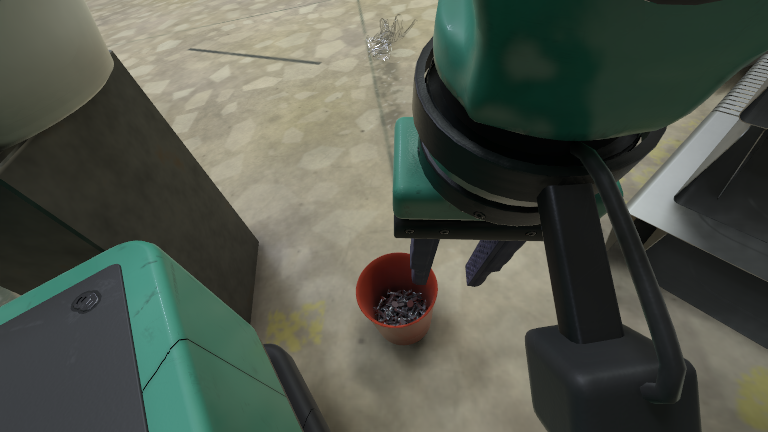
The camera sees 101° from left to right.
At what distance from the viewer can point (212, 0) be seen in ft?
4.34

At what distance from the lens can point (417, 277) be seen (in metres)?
0.23

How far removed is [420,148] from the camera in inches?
4.38

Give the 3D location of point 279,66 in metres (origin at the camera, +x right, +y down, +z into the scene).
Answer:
(-0.265, -0.379, 0.810)

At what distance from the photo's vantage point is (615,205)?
0.204 feet

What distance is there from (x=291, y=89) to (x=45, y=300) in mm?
681

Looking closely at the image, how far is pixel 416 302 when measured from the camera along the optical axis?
34.0cm

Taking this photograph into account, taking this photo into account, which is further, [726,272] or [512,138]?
[726,272]

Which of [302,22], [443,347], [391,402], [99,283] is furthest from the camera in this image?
[302,22]

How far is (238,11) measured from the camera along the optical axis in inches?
46.00

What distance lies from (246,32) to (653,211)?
3.758ft

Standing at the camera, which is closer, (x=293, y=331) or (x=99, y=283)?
(x=99, y=283)

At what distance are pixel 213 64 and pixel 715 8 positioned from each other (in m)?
1.06

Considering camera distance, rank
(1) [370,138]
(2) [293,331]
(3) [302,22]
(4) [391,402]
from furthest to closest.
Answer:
(3) [302,22], (1) [370,138], (2) [293,331], (4) [391,402]

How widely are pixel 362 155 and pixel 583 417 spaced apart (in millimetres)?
500

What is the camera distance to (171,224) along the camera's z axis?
27.0 cm

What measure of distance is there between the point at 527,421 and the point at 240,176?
0.52 m

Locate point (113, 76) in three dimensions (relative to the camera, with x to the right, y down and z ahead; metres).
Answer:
(-0.206, -0.106, 0.243)

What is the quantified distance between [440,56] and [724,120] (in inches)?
18.18

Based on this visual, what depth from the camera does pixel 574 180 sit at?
0.249 ft

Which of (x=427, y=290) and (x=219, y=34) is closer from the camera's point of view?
(x=427, y=290)

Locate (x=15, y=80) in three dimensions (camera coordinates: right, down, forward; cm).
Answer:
(-17.5, -6.4, 15.2)

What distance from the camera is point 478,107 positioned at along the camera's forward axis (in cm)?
6.8
